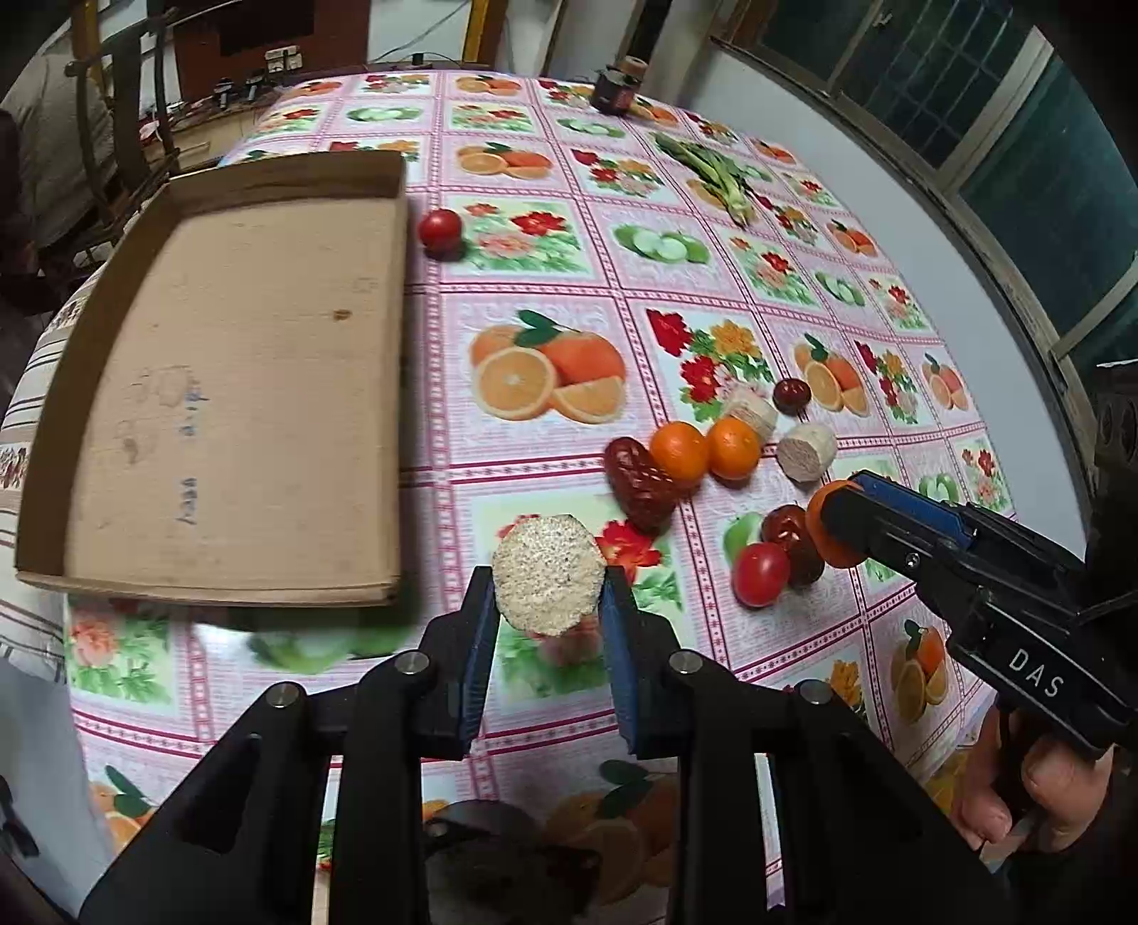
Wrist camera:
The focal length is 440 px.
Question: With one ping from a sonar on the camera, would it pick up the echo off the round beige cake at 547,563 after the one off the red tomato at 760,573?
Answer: no

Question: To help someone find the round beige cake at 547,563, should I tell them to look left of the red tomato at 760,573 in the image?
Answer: yes

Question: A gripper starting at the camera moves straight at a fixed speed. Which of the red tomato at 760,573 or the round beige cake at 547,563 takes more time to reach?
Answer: the red tomato

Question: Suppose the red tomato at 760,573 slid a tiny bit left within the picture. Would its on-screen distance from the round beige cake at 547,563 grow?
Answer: no

